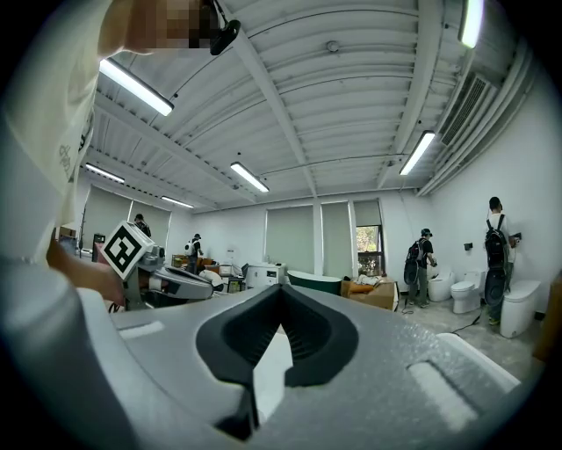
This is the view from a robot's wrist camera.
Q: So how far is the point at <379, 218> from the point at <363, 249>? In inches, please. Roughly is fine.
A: That's roughly 36 in.
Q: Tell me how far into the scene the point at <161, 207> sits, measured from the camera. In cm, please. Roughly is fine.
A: The camera is 408 cm from the point at <161, 207>.
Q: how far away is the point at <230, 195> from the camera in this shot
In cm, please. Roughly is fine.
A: About 407 cm.
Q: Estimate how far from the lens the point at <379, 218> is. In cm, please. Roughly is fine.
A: Its depth is about 301 cm.
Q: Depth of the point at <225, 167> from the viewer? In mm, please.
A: 2564 mm, roughly.
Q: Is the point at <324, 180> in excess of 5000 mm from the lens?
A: nope
